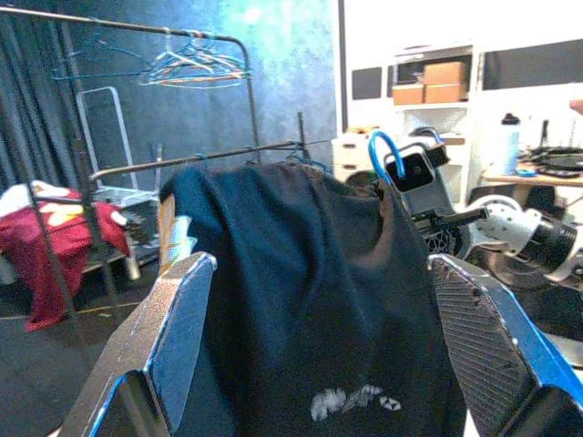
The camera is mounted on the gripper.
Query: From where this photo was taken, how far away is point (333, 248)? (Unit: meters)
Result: Approx. 0.237m.
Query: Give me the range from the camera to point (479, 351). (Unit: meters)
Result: Approx. 0.082m.
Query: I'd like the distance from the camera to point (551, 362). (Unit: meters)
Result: Approx. 0.066m.
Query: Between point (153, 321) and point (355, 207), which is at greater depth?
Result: Point (355, 207).
